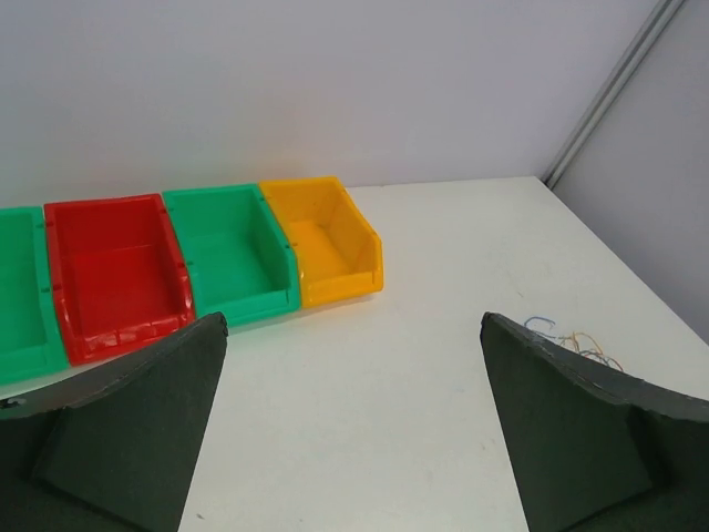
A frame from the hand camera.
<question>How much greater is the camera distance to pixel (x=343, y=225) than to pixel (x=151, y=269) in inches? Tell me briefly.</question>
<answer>It's 3.5 in farther away.</answer>
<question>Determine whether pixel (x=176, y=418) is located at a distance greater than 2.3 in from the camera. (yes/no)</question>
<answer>Yes</answer>
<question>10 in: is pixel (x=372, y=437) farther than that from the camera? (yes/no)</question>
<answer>Yes</answer>
